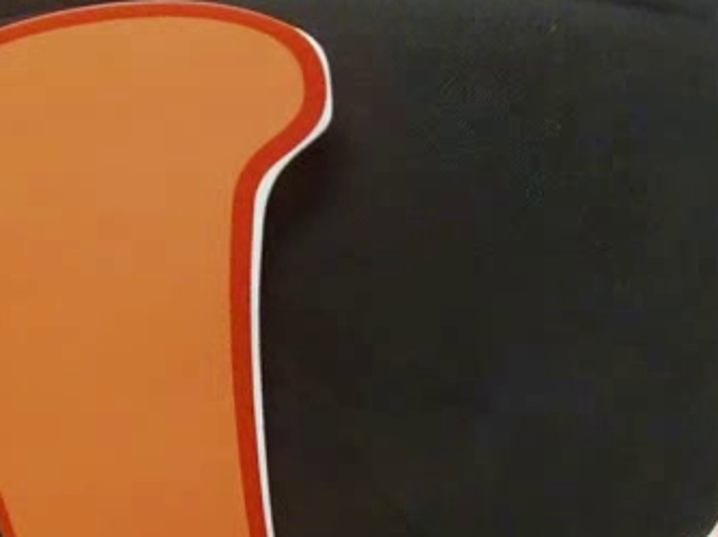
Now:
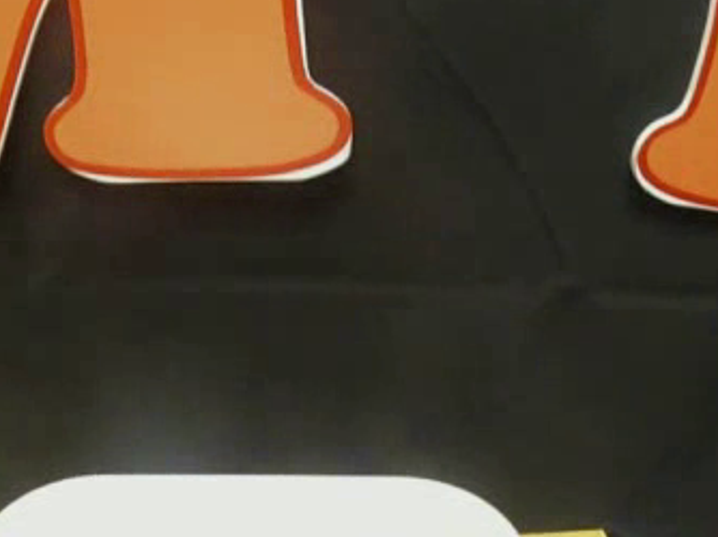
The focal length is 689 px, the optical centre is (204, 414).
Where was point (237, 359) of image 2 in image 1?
out of view
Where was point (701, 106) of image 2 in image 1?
out of view
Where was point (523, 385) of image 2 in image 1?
out of view
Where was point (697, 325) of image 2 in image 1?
out of view
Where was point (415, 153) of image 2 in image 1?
out of view
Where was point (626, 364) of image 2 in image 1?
out of view
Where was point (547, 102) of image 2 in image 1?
out of view
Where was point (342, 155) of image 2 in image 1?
out of view
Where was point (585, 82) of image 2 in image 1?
out of view
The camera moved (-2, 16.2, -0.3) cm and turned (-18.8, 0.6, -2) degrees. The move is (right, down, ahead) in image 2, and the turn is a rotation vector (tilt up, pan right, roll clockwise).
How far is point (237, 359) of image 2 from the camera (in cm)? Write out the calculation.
Same point in image 1: out of view, so can't triangulate
Depth by eye ≈ 41.4 cm
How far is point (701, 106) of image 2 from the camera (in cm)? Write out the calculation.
Same point in image 1: out of view, so can't triangulate
Depth by eye ≈ 24.6 cm
